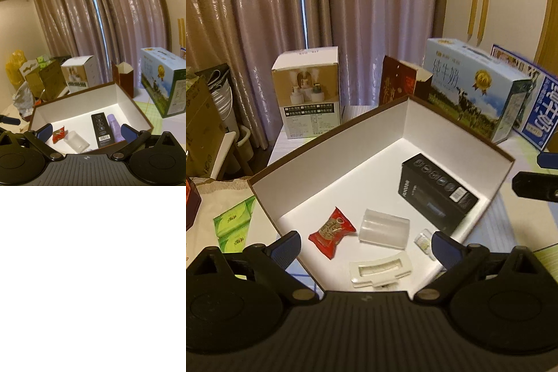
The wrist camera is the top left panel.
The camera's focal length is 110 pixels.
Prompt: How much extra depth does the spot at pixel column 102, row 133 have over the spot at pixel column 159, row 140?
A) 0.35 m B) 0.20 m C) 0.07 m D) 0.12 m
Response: B

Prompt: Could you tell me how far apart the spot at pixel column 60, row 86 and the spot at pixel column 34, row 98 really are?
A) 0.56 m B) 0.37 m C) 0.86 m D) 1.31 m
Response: B

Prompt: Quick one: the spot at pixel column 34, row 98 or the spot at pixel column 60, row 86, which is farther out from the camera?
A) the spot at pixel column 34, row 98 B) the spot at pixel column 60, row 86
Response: B

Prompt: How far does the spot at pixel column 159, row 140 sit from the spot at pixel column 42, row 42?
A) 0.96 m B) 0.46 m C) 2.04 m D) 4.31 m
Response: C

